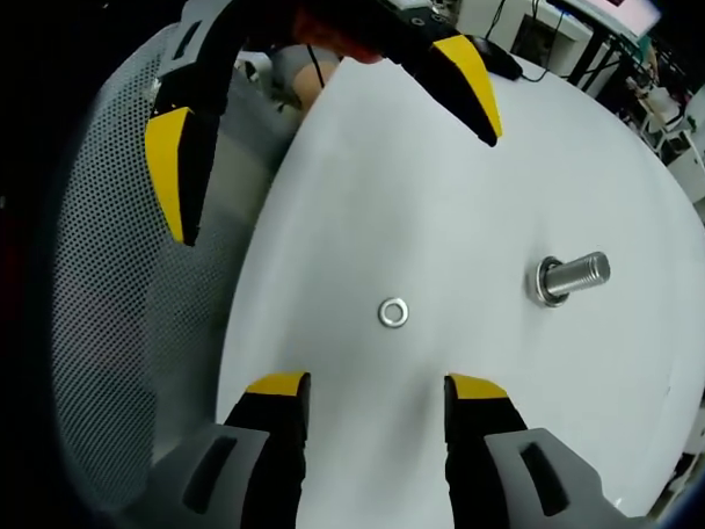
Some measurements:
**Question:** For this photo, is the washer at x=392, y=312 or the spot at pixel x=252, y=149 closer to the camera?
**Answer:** Pretty sure it's the washer at x=392, y=312.

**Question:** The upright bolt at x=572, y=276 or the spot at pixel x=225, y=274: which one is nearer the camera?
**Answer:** The upright bolt at x=572, y=276 is nearer the lens.

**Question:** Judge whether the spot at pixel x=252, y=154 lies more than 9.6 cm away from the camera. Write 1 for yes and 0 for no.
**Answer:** 1

